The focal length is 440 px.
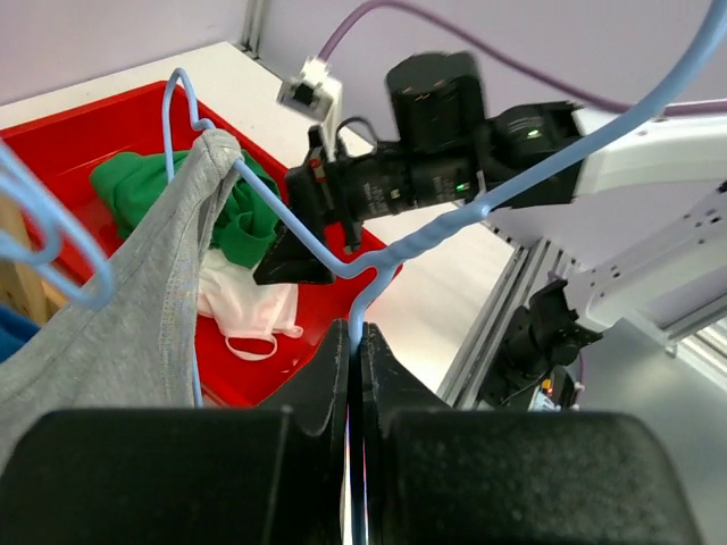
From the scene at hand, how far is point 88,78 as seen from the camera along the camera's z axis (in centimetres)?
68.4

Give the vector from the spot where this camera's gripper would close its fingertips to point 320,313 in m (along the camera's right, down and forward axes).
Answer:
(-0.056, 0.029, 0.430)

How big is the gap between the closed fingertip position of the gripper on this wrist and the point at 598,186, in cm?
29.8

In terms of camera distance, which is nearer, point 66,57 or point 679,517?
point 679,517

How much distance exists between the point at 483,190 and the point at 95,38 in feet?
2.099

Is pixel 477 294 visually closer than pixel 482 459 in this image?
No

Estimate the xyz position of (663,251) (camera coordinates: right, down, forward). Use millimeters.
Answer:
(301, -25, 441)

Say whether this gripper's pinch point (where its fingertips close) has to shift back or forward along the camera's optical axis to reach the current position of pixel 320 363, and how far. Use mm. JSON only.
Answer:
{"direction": "back", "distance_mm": 46}

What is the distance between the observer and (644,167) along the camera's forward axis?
34.8 cm

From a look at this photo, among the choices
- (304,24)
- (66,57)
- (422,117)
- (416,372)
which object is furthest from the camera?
(304,24)

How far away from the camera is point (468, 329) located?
66.2 centimetres

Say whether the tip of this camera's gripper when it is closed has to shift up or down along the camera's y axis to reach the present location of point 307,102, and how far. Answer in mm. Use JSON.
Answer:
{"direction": "up", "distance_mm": 155}

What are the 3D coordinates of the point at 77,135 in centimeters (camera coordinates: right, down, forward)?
(-36.1, -17.7, 54.9)

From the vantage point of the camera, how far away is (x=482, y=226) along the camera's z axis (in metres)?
0.828

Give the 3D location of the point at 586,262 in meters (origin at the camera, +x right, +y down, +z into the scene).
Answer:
(0.428, -0.027, 0.851)

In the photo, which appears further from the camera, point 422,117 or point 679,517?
point 422,117

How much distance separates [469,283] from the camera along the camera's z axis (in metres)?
0.723

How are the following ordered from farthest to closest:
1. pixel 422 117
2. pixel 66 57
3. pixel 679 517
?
pixel 66 57
pixel 422 117
pixel 679 517

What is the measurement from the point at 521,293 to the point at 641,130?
434mm

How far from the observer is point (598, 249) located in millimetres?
827

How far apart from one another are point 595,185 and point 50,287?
51.0 cm

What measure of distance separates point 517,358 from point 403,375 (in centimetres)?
56.6

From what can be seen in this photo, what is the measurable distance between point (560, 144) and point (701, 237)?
0.633 ft

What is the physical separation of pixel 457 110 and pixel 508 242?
22.78 inches

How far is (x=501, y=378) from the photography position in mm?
616

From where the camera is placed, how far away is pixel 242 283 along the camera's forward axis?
523 mm

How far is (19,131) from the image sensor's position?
48.8cm
